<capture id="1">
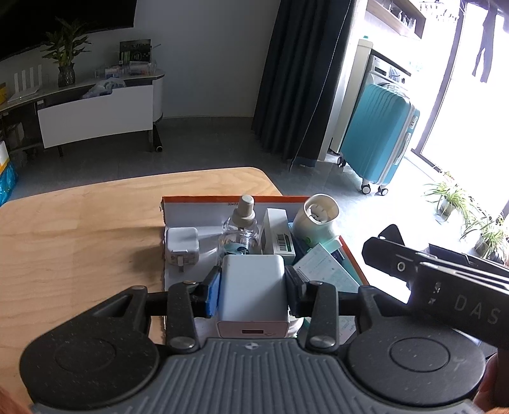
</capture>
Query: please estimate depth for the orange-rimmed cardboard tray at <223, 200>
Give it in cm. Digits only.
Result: 32.2
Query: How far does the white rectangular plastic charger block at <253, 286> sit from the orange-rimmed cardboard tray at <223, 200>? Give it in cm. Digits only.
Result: 21.2
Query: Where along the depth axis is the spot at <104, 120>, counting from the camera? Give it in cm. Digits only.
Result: 87.8
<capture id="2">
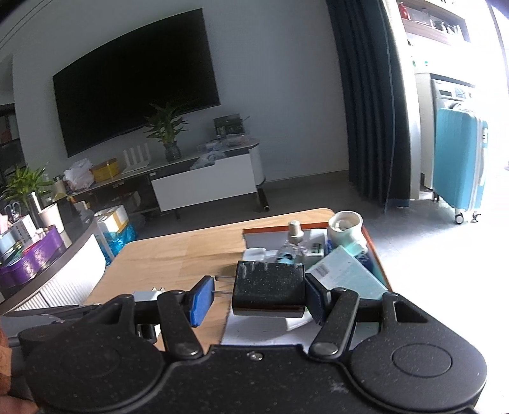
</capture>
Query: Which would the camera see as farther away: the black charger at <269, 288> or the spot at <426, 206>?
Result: spot at <426, 206>
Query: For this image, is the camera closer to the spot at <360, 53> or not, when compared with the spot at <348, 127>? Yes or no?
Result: yes
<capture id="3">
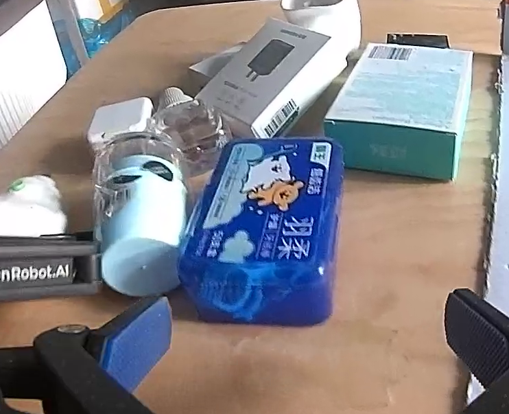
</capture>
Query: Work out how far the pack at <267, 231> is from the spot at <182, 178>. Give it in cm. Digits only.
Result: 6.4
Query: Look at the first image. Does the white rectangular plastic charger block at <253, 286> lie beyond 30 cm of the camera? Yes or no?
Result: no
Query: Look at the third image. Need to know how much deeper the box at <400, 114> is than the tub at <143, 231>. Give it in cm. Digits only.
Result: 4.9
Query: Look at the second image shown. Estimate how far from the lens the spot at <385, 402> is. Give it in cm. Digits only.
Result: 3.6
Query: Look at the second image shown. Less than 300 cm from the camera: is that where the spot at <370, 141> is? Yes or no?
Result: yes
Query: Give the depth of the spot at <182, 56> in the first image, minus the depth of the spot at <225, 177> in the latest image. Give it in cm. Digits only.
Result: 96.1
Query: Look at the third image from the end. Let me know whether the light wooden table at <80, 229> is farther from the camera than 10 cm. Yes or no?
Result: yes
